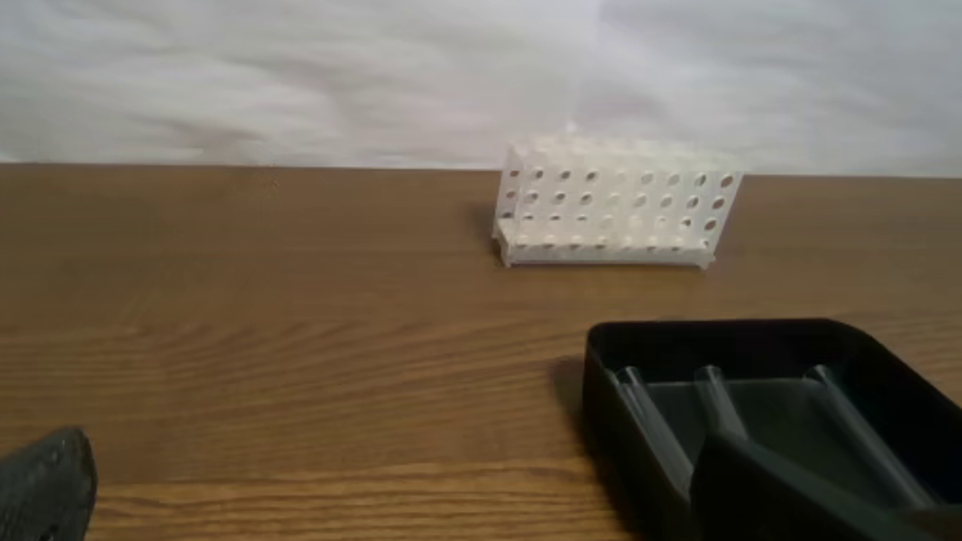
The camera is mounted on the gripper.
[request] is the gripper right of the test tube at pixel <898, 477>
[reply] no
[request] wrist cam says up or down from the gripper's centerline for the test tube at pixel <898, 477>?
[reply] Should be down.
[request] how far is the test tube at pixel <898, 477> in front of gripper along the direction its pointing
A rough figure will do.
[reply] 0.17 m or so.
